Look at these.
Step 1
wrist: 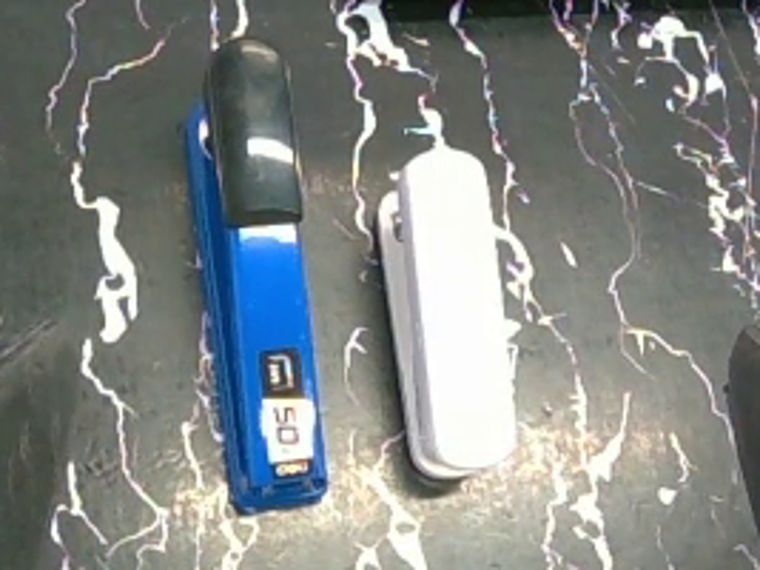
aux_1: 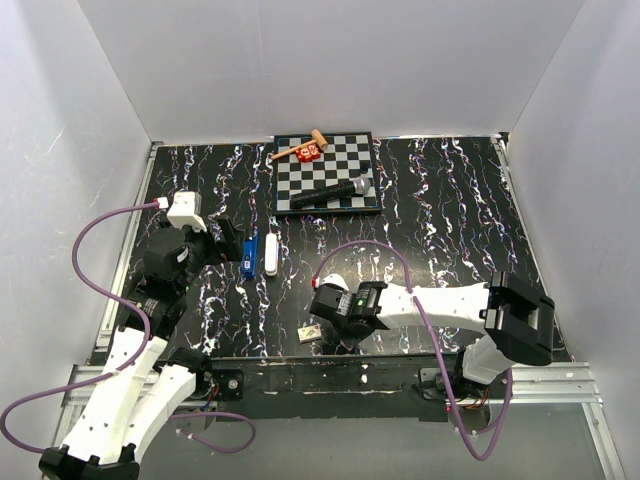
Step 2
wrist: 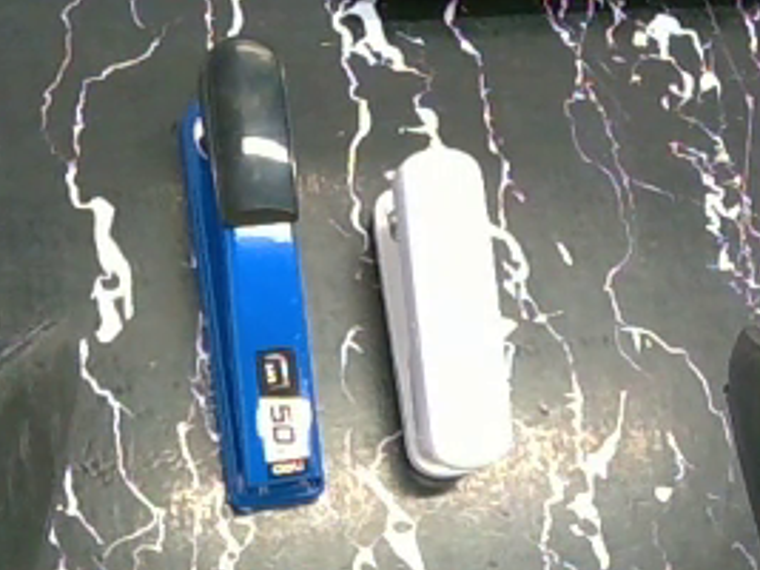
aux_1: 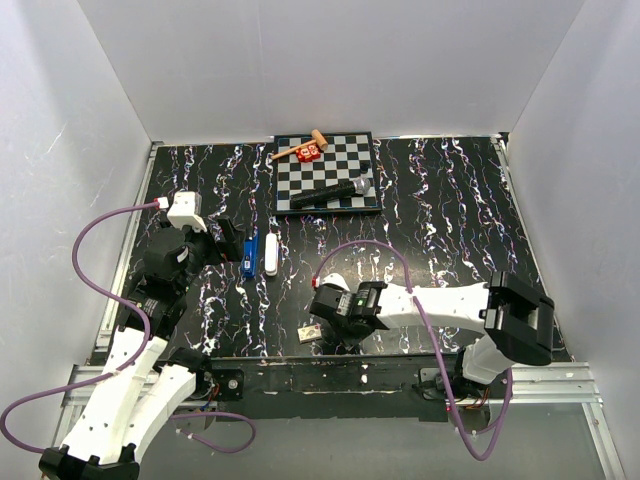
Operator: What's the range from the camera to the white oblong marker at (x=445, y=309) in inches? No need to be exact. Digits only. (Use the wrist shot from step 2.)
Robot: 14
